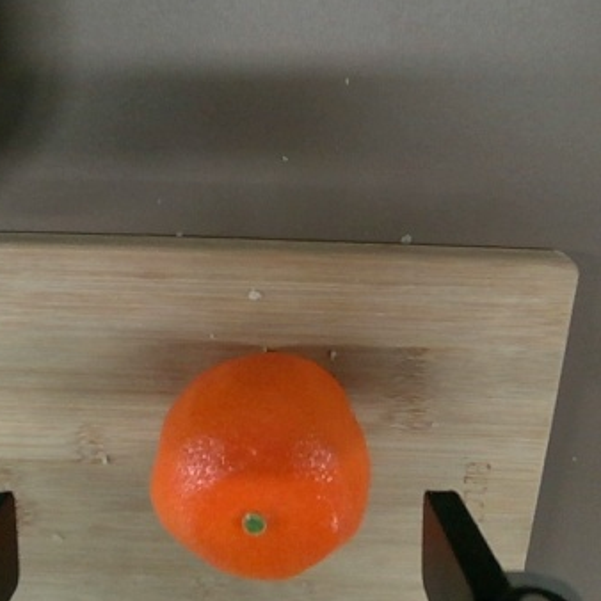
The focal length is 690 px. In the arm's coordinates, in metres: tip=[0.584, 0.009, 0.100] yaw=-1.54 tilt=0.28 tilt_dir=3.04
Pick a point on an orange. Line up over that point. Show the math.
Orange: at (262, 470)
Spot straight below the gripper: (245, 324)
Error right in the picture ≈ 0.008 m
Error up in the picture ≈ -0.018 m
Picture right, in the arm's axes = (cos(yaw), sin(yaw)) = (cos(-1.54), sin(-1.54)) = (0.031, -1.000)
Picture up, in the arm's axes = (-sin(yaw), cos(yaw)) = (1.000, 0.031)
Move = error right × picture right + error up × picture up = 0.008 × (0.031, -1.000) + (-0.018) × (1.000, 0.031) = (-0.018, -0.009) m
Goal = tip + move = (0.584, 0.009) + (-0.018, -0.009) = (0.566, 0.000) m
Length of the move = √((-0.018)² + (-0.009)²) = 0.02012 m
Already lined up (within 0.02 m)? 0.02012 ≥ 0.02, so no
